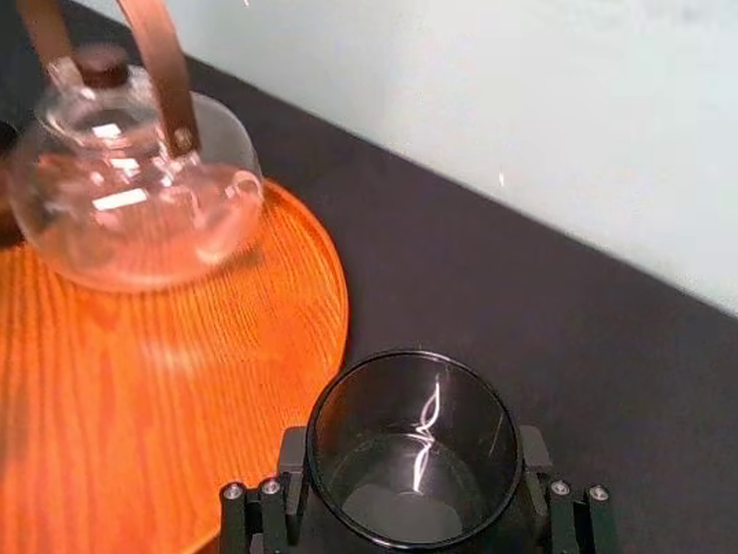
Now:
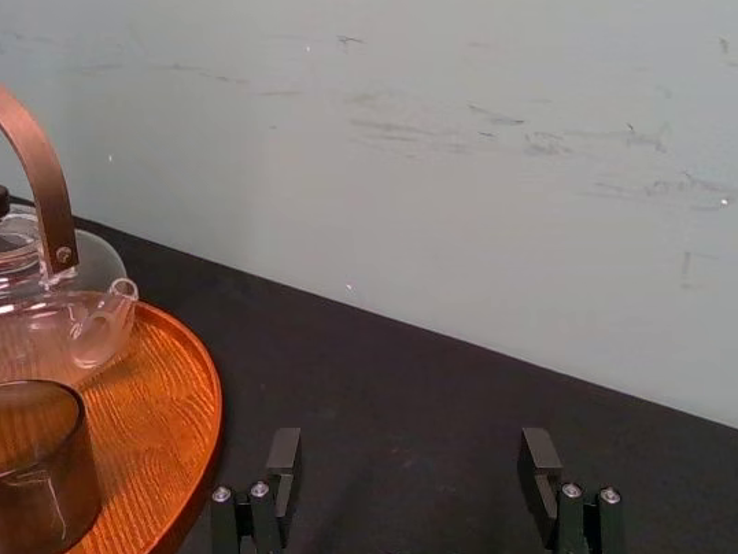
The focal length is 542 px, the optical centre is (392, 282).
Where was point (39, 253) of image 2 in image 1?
[158, 134]
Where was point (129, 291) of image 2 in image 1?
[252, 188]
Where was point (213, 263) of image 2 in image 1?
[349, 134]
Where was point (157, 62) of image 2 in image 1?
out of view
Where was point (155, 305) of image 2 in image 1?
[285, 186]
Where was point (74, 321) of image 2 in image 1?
[198, 211]
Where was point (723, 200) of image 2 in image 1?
out of view
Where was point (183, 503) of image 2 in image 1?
hidden
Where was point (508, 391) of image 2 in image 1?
[684, 342]
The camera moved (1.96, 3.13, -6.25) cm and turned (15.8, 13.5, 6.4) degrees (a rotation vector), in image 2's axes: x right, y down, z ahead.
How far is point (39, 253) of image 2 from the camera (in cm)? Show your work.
Same point in image 1: (158, 134)
Lens distortion: small
Without the rotation = (158, 134) rotated by (-15.8, -13.5, -6.4) degrees = (-12, 315)
Disparity in y = 315 - 253 = 62 px
Pixels from centre = 315 - 282 = 33 px
Depth = (focal length * move down - pixels from centre * move ahead) / disparity = (542 * 3.13 - 33 * (-6.25)) / 62 = (1696.46 - (-206.25)) / 62 = 1902.71 / 62 = 30.7 cm
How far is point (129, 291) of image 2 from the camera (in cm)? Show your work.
Same point in image 1: (252, 188)
Lens distortion: small
Without the rotation = (252, 188) rotated by (-15.8, -13.5, -6.4) degrees = (103, 363)
Disparity in y = 363 - 291 = 72 px
Pixels from centre = 363 - 282 = 81 px
Depth = (focal length * move down - pixels from centre * move ahead) / disparity = (542 * 3.13 - 81 * (-6.25)) / 72 = (1696.46 - (-506.25)) / 72 = 2202.71 / 72 = 30.6 cm
